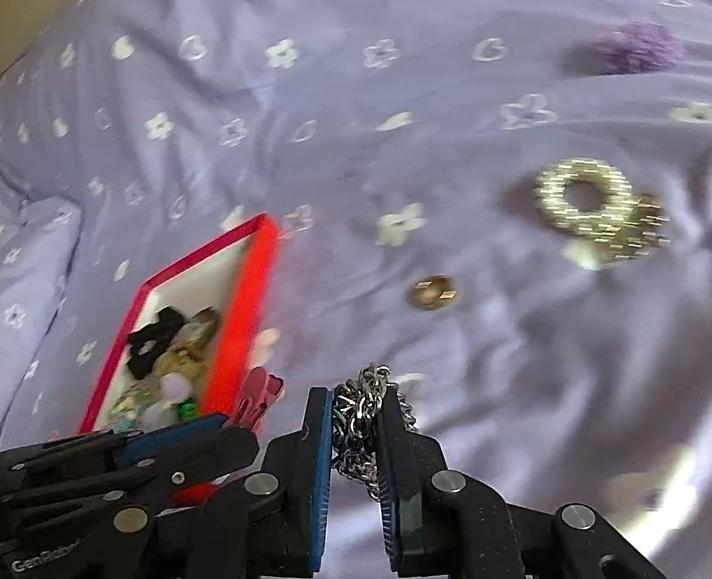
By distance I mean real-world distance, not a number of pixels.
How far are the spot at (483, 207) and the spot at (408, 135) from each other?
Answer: 0.142 metres
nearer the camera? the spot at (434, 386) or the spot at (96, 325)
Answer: the spot at (434, 386)
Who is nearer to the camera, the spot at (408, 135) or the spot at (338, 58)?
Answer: the spot at (408, 135)
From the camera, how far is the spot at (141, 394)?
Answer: 0.375 metres
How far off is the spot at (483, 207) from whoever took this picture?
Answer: 0.280 metres
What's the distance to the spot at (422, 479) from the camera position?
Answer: 0.079 metres
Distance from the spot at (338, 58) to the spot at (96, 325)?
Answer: 0.518 metres
